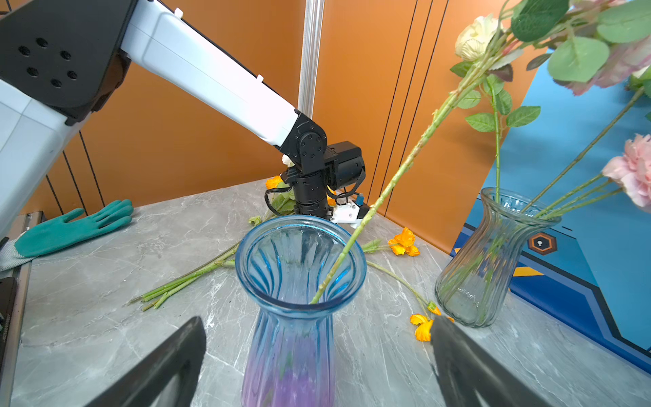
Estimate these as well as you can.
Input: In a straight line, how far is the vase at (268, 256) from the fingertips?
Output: The vase at (268, 256) is 115 mm away.
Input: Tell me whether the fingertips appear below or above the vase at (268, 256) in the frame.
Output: In the frame, the fingertips are below the vase at (268, 256).
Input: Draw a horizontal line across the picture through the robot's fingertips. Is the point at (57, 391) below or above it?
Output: In the picture, the point at (57, 391) is below the robot's fingertips.
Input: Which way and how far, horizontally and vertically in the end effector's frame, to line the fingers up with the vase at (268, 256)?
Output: It's 46 mm left and 45 mm down in the gripper's frame.
